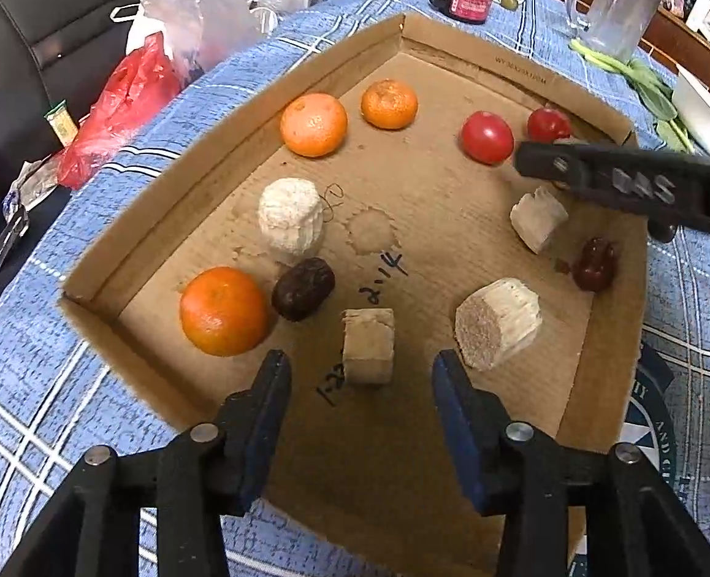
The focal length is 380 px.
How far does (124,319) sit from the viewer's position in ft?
0.473

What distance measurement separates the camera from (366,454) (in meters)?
0.132

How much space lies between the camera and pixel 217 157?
161mm

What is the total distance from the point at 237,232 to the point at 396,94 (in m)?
0.116

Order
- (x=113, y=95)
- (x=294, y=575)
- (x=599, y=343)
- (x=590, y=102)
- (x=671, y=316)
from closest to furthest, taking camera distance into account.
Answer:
(x=294, y=575), (x=599, y=343), (x=671, y=316), (x=590, y=102), (x=113, y=95)

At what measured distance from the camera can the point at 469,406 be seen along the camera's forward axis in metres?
0.088

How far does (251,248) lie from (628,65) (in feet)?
1.699

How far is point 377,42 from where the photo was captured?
230 millimetres

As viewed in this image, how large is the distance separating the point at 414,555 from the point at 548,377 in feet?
0.320

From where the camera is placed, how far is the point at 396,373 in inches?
5.79

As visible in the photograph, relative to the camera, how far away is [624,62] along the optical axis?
0.325 meters

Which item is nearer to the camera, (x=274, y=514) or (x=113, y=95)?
(x=274, y=514)

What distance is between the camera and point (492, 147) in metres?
0.192

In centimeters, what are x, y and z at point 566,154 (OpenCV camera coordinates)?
(8.8, -5.4, 13.1)

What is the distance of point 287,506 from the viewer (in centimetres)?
9.6

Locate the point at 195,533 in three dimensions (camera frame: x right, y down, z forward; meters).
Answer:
(-0.027, 0.043, 0.051)

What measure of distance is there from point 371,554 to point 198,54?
70.5 cm

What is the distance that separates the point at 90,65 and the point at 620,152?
3.182 feet

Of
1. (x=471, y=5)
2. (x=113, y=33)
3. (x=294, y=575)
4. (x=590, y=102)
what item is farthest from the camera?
(x=113, y=33)

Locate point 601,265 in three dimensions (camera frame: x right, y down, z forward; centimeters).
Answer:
(12.8, -1.0, 16.5)

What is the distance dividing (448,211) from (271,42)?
19.1cm

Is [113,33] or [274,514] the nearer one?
[274,514]
